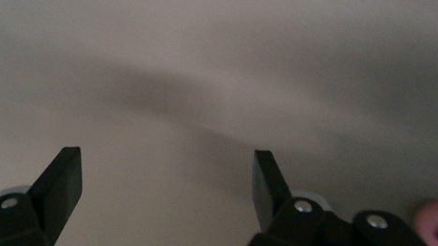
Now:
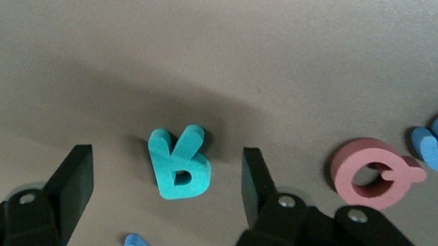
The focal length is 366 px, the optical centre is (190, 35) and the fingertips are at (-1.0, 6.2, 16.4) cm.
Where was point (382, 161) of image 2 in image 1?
out of view
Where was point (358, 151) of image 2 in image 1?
[437, 210]
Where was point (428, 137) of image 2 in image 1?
out of view
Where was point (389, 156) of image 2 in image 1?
out of view
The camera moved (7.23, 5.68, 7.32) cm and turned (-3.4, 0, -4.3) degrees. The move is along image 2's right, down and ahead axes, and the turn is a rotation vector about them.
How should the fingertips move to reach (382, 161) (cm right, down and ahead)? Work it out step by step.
Match in image 1: out of view, so can't triangulate
Depth by eye: about 15.9 cm
Right of the camera = (x - centre x) * depth / focal length = (382 - 190) * 15.9 / 366 = 8.3 cm
Down from the camera = (y - centre y) * depth / focal length = (161 - 35) * 15.9 / 366 = 5.5 cm
Offset = (right, down, depth) - fingertips = (8.3, 5.5, 15.9) - (-1.0, 6.2, 16.4) = (9.3, -0.7, -0.5) cm
Between the fingers? no
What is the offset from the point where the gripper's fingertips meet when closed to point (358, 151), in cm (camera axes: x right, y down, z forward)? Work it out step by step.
Match in image 1: (437, 210)
Lens distortion: small
Without the rotation = (437, 210) rotated by (3.4, 0, 4.3) degrees = (418, 201)
Disparity in x = 418 - 358 = 60 px
Pixels from centre = 418 - 190 = 228 px
Depth = (focal length * move right - pixels from centre * move ahead) / disparity = (366 * 7.23 - 228 * 7.32) / 60 = (2646.18 - 1668.96) / 60 = 977.22 / 60 = 16.3 cm
Right of the camera = (x - centre x) * depth / focal length = (358 - 190) * 16.3 / 366 = 7.5 cm
Down from the camera = (y - centre y) * depth / focal length = (151 - 35) * 16.3 / 366 = 5.2 cm
Offset = (right, down, depth) - fingertips = (7.5, 5.2, 16.3) - (-1.0, 6.2, 16.4) = (8.5, -1.0, -0.1) cm
Between the fingers? no
